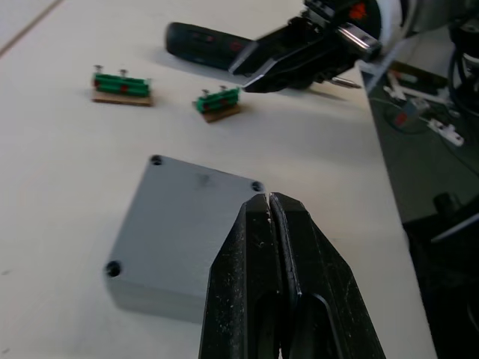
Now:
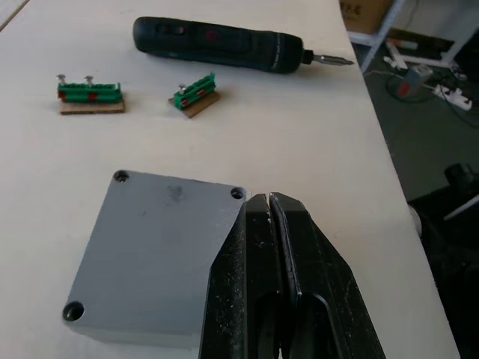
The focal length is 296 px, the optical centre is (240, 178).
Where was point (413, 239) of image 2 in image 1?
[403, 253]
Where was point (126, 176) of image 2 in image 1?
[161, 161]
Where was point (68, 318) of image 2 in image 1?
[109, 273]
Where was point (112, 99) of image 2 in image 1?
[142, 93]
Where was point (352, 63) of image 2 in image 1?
[360, 87]
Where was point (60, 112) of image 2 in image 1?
[93, 99]
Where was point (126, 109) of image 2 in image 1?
[152, 104]
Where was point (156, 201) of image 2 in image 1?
[186, 185]
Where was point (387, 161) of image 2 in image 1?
[385, 179]
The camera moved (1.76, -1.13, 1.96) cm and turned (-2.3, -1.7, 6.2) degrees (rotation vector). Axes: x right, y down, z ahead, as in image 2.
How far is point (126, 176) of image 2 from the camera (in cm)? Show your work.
Same point in image 1: (161, 161)
Lens distortion: small
Corrected for the turn = (161, 161) rotated by (2.3, 1.7, -6.2) degrees = (168, 157)
Parallax in x = 168 - 126 = 42 px
Pixels from centre = 168 - 240 = -72 px
Depth = (focal length * move right - pixels from centre * move ahead) / parallax = (296 * 1.76 - (-72) * 1.96) / 42 = (520.96 - (-141.12)) / 42 = 662.08 / 42 = 15.8 cm
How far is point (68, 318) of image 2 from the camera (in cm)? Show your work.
Same point in image 1: (109, 273)
Lens distortion: small
Corrected for the turn = (109, 273) rotated by (2.3, 1.7, -6.2) degrees = (131, 272)
Parallax in x = 131 - 68 = 63 px
Pixels from centre = 131 - 240 = -109 px
Depth = (focal length * move right - pixels from centre * move ahead) / parallax = (296 * 1.76 - (-109) * 1.96) / 63 = (520.96 - (-213.64)) / 63 = 734.6 / 63 = 11.7 cm
